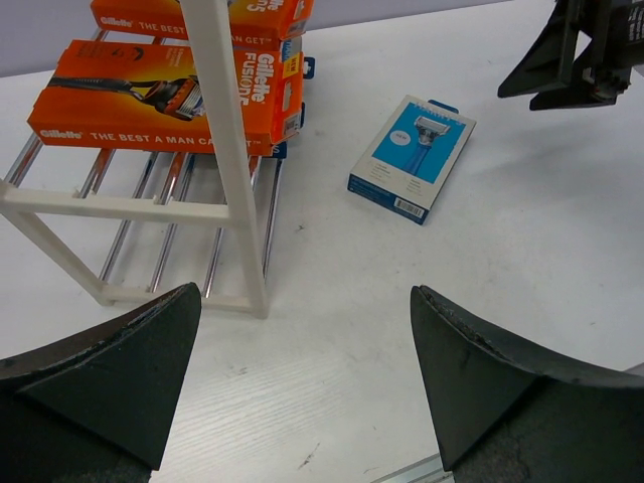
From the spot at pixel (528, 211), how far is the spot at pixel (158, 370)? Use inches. 21.3 in
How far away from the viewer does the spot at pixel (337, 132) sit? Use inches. 23.3 in
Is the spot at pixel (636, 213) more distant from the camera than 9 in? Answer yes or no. Yes
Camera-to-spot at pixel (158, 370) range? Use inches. 4.4 in
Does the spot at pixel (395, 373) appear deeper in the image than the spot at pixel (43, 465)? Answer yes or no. Yes
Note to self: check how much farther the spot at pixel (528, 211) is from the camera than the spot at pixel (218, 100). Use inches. 13.5 in
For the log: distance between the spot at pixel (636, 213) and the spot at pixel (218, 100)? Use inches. 23.7 in
